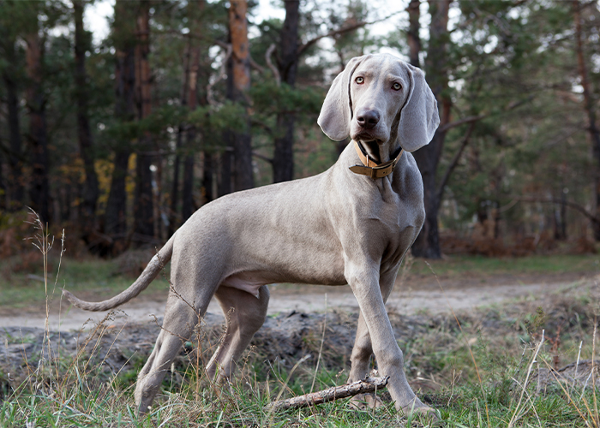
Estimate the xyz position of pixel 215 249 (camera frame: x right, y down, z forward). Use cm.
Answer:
(-52, 22, 318)

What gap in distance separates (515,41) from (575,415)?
10741 mm

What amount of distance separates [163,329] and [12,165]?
53.5 feet

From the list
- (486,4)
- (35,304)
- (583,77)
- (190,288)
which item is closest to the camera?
(190,288)

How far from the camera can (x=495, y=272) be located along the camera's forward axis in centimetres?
1237

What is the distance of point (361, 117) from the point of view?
93.4 inches

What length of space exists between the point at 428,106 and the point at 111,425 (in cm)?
220

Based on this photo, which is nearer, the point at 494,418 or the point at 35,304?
the point at 494,418

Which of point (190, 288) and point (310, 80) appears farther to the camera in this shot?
point (310, 80)

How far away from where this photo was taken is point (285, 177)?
12516mm

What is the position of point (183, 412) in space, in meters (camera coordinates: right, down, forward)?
(-0.56, 0.96, 2.47)

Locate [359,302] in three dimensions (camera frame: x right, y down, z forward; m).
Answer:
(0.32, 0.47, 2.74)

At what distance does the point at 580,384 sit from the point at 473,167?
24.7 m

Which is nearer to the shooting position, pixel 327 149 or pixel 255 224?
pixel 255 224

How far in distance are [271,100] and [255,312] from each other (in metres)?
6.84

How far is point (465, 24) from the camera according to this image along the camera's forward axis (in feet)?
43.8

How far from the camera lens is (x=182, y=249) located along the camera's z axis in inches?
127

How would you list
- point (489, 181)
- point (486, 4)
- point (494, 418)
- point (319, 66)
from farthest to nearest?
point (489, 181)
point (319, 66)
point (486, 4)
point (494, 418)

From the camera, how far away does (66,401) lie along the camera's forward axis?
2.38 meters

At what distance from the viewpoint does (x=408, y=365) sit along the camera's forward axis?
4520 millimetres

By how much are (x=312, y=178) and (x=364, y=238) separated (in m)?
0.75

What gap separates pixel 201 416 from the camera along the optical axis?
251 centimetres

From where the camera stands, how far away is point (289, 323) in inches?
206
